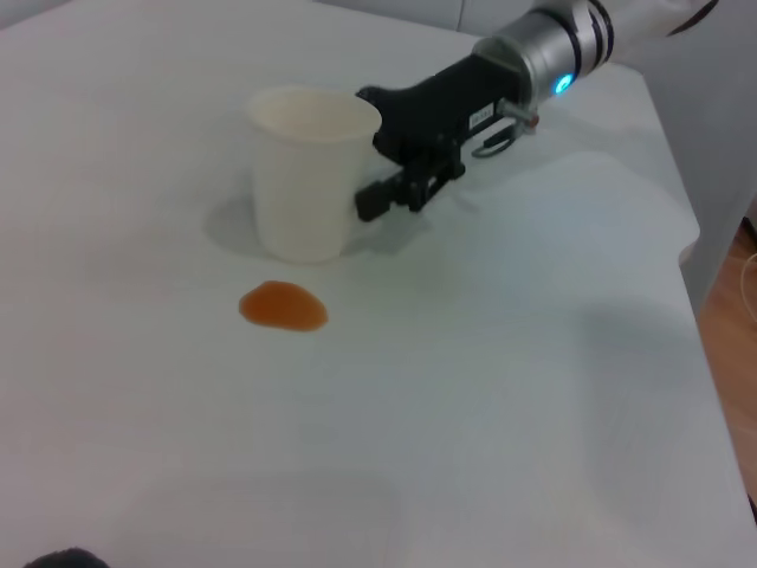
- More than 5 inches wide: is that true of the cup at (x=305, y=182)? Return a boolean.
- False
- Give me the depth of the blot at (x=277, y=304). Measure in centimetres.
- Roughly 37.4 centimetres.
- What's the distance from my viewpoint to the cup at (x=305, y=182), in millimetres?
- Roughly 377 millimetres.
